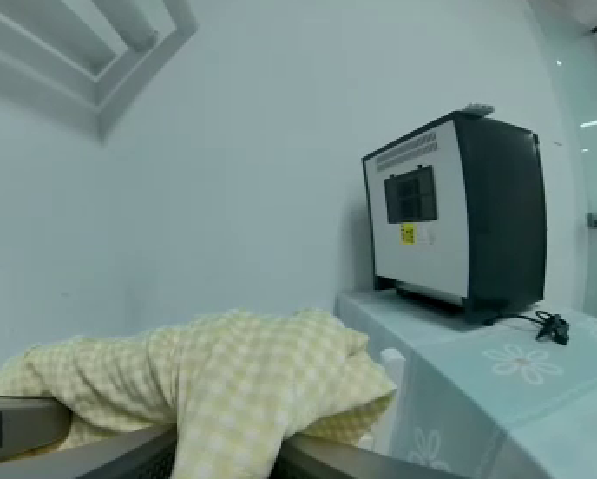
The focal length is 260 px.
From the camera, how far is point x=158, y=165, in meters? 1.020 m.
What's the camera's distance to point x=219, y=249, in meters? 1.054 m.
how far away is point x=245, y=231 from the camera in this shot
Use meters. 1.065 m.
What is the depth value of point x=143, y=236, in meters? 1.014 m.
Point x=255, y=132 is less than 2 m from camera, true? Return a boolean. True
